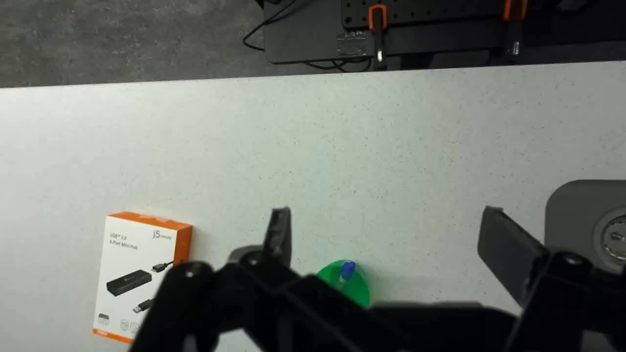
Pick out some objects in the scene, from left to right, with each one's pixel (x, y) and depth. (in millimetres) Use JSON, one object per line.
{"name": "white orange box", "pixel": [138, 250], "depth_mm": 559}
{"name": "blue marker", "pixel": [347, 269], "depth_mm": 464}

